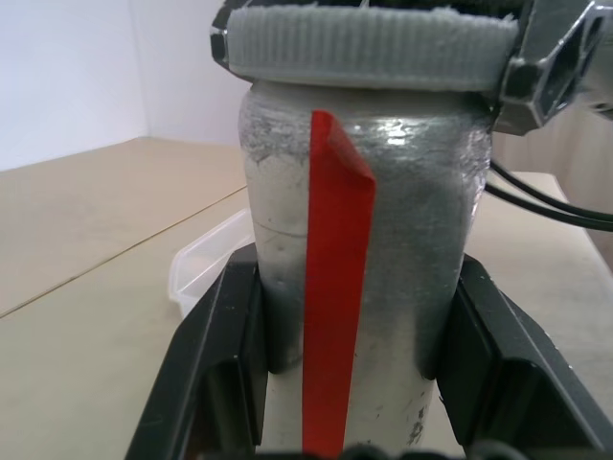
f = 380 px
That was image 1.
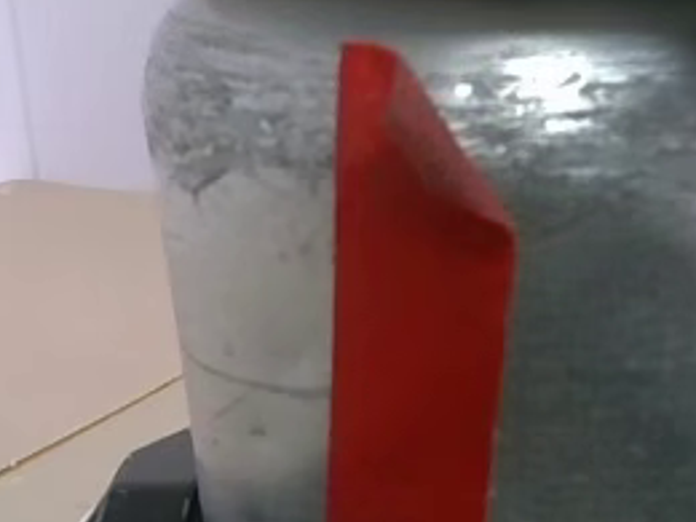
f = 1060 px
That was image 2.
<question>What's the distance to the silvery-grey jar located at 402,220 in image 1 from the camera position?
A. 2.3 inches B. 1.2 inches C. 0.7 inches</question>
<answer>A.</answer>
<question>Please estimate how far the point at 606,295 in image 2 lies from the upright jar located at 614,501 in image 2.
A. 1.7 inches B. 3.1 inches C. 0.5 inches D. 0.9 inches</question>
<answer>C.</answer>
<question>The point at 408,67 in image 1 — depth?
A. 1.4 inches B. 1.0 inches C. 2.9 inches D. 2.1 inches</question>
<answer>D.</answer>
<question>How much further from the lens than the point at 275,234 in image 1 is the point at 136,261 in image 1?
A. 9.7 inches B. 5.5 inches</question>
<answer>A.</answer>
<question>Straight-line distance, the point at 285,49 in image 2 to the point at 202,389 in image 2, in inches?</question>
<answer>0.9 inches</answer>
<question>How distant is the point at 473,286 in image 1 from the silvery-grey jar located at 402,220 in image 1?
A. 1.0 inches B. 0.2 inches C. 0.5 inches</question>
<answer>A.</answer>
